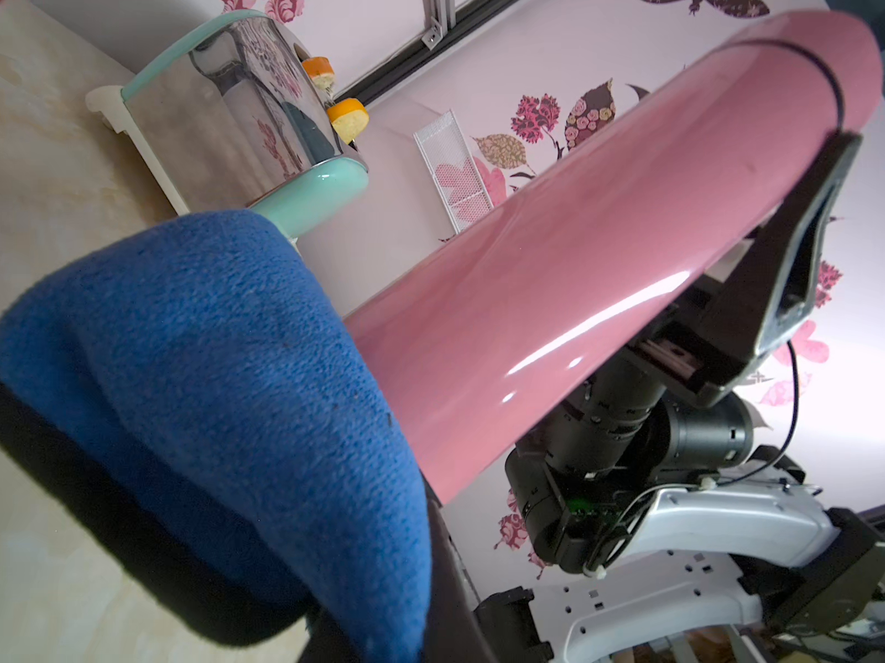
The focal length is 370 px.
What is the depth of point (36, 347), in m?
0.065
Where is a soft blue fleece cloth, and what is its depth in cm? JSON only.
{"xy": [180, 348], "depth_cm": 6.5}
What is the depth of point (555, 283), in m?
0.101
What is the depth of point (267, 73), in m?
0.341
